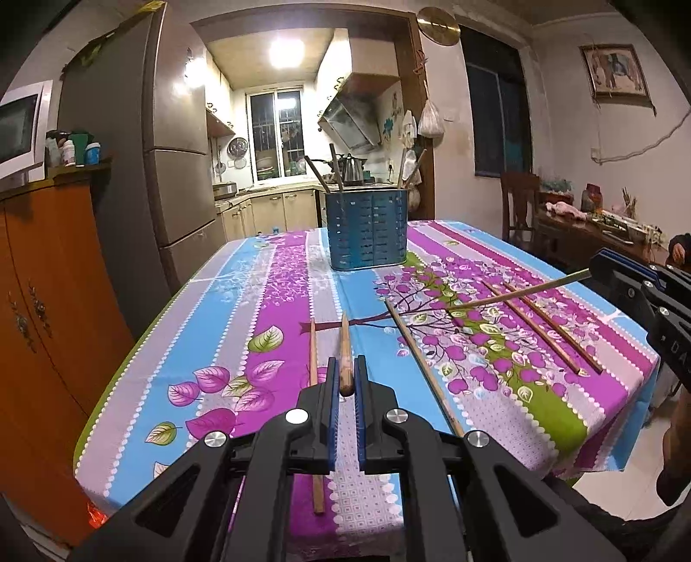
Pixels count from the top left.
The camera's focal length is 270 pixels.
ok so the blue utensil holder and the grey fridge, which one is further away from the camera in this shot
Answer: The grey fridge
Width of the blue utensil holder please. [cm]
Answer: ~14.4 centimetres
Can you estimate how far the blue utensil holder at [366, 221] is from the grey fridge at [156, 184]? [cm]
Answer: ~74.4 centimetres
Depth estimate for the wooden chopstick at [454, 424], please. [cm]
Answer: ~17.8 centimetres
